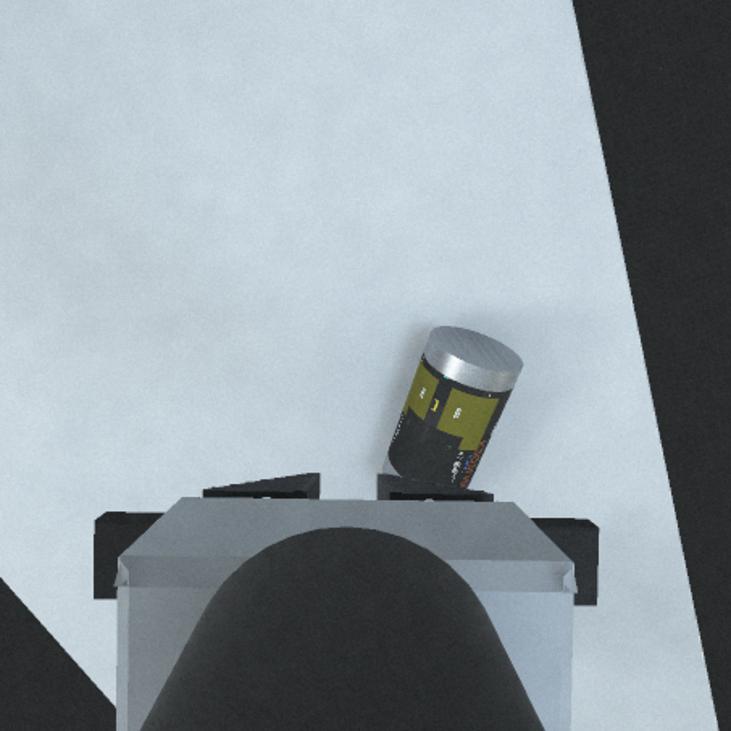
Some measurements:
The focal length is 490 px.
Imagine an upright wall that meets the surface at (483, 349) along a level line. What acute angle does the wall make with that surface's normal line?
90°.
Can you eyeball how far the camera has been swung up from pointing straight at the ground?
26°.
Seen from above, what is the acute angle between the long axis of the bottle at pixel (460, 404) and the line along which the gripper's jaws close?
76°.
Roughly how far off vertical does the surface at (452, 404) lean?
73°.
